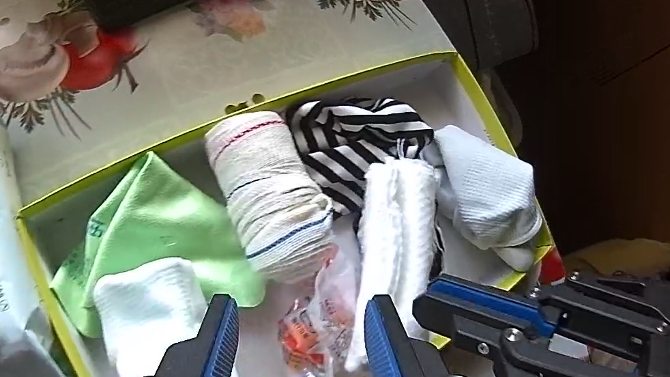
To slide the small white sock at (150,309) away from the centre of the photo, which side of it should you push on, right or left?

right

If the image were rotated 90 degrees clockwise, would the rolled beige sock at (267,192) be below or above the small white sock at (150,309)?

below

